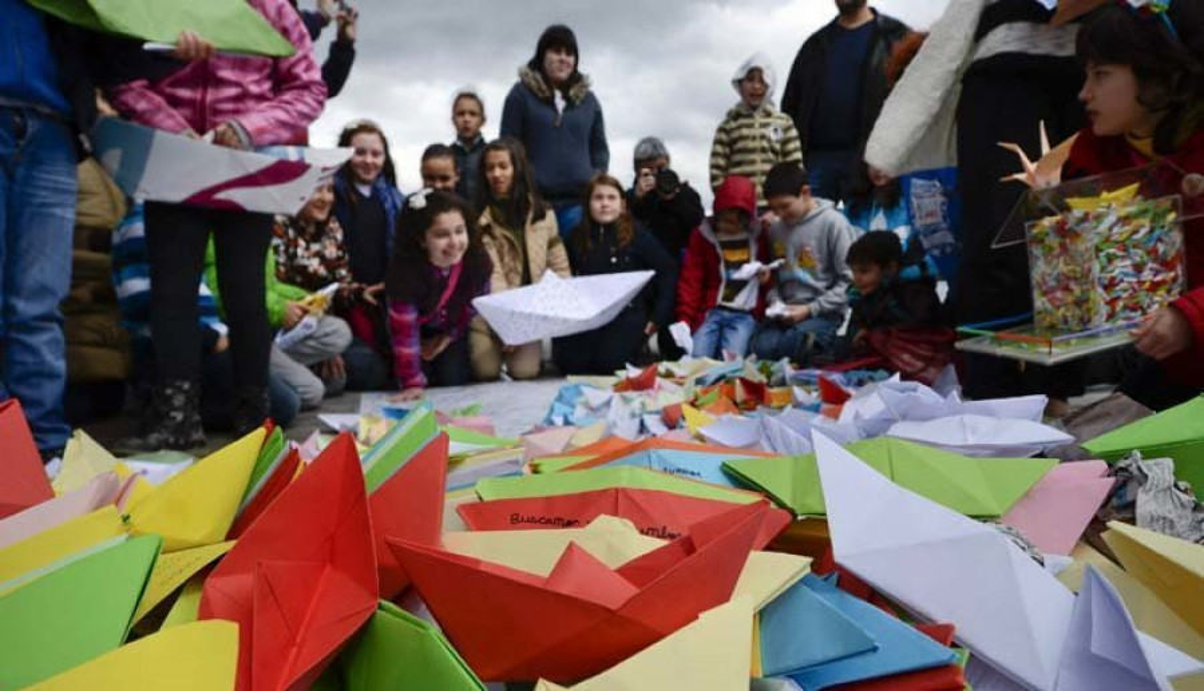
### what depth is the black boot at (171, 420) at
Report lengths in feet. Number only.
12.0

